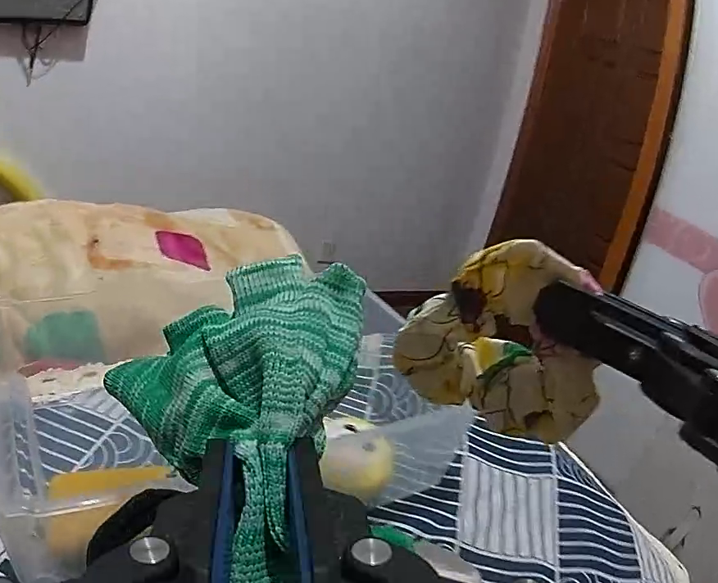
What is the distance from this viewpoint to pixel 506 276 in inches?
6.47

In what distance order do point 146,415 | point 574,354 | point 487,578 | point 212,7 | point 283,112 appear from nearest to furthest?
1. point 146,415
2. point 574,354
3. point 487,578
4. point 212,7
5. point 283,112

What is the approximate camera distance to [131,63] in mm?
1273

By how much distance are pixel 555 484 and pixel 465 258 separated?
7.792 feet

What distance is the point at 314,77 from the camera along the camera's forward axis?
1664 millimetres

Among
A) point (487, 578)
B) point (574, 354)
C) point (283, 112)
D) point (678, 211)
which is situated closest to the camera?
point (574, 354)

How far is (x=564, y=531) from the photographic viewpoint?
11.46 inches

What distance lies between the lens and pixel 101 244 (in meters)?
0.671

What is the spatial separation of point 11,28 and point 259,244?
3.281 ft

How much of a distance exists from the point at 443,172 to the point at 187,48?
128.6cm

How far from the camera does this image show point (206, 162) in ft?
5.148

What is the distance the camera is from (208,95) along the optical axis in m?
1.469

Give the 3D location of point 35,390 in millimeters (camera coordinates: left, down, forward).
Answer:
(208, 63, 274)

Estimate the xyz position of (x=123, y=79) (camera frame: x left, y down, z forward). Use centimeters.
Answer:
(66.5, -64.6, 128.0)

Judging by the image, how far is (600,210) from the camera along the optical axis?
202.0cm

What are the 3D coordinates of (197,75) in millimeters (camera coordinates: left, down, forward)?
(474, -686, 1417)

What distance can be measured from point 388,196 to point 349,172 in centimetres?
24.9

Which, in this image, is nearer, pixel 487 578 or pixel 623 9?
pixel 487 578

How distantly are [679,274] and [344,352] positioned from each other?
4.569 ft

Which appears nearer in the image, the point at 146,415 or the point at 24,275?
the point at 146,415

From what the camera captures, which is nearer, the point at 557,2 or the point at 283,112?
the point at 283,112

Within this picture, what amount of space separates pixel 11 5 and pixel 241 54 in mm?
741

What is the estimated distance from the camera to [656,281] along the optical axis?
1.250 meters
